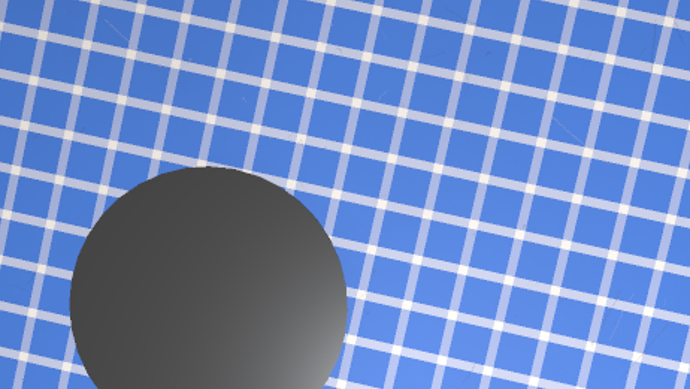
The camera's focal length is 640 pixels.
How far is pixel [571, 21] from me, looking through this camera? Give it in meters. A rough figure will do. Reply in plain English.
Pixel [571, 21] is at a depth of 0.23m.
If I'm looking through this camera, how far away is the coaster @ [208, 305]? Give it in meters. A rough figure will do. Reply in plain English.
The coaster @ [208, 305] is at a depth of 0.22m.
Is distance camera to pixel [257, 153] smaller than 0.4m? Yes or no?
Yes
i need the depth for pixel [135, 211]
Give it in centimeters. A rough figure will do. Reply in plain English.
From the viewpoint of this photo, pixel [135, 211] is 22cm away.
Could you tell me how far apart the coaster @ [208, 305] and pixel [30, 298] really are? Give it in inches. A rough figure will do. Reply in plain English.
From the coaster @ [208, 305] to pixel [30, 298] it is 3in.
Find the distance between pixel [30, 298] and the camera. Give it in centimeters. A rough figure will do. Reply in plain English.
The depth of pixel [30, 298] is 22cm.
